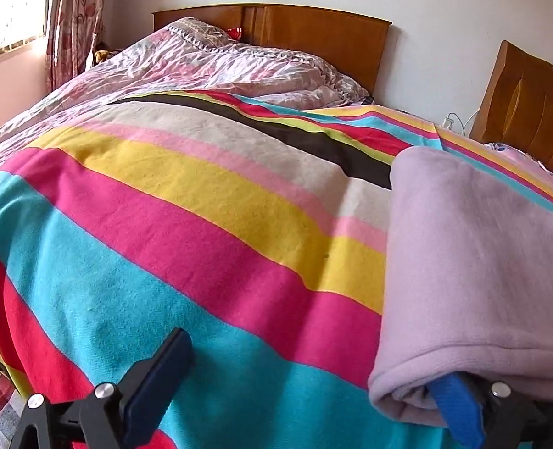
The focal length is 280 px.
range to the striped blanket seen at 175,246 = 144 mm
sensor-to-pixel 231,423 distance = 87 mm
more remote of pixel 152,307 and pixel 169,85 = Pixel 169,85
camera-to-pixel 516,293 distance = 92 mm
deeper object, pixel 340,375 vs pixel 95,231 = Pixel 95,231
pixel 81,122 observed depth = 258 mm
